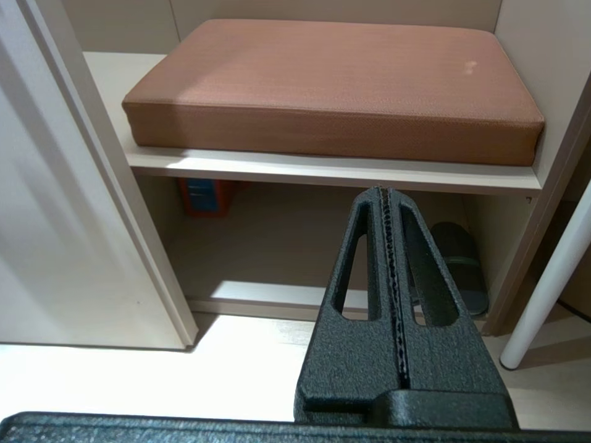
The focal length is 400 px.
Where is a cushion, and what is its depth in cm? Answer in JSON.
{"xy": [336, 85], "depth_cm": 67.4}
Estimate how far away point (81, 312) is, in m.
0.772
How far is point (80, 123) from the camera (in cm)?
50.9
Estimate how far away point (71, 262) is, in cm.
67.9
